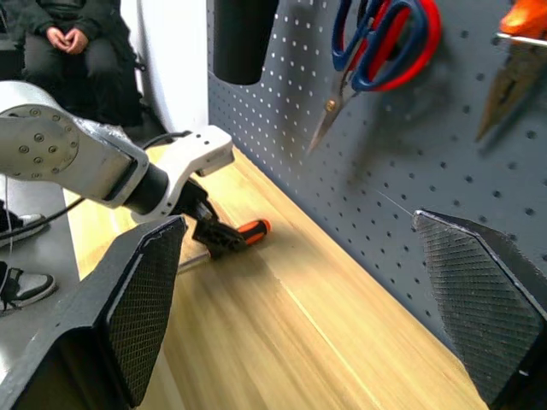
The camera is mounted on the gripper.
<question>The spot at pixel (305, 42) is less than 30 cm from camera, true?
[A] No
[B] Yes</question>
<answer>A</answer>
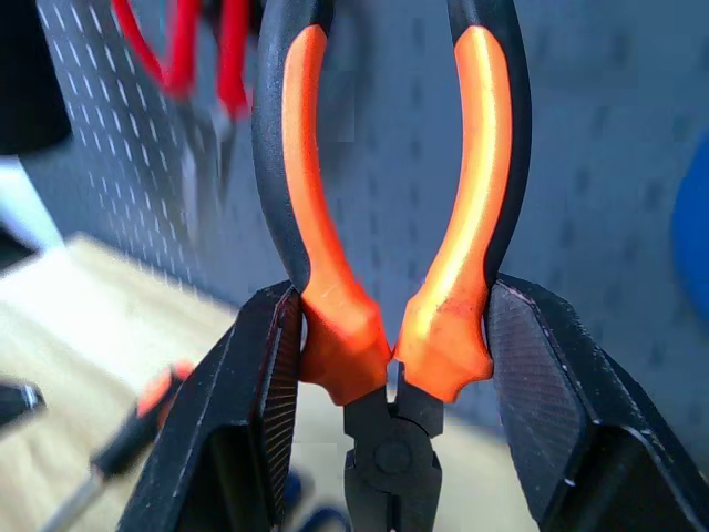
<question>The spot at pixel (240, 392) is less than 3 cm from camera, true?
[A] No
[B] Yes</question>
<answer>A</answer>
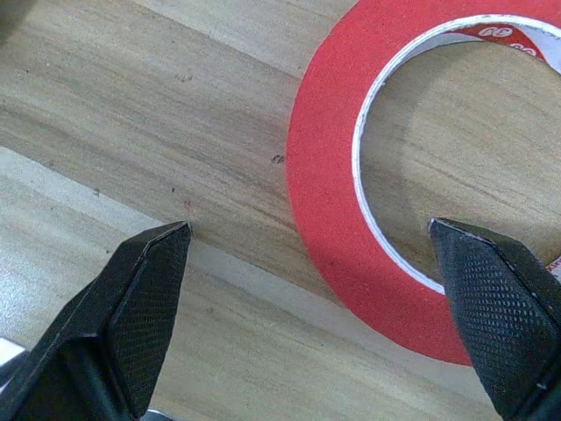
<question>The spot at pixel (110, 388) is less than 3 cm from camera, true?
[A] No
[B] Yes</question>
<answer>A</answer>
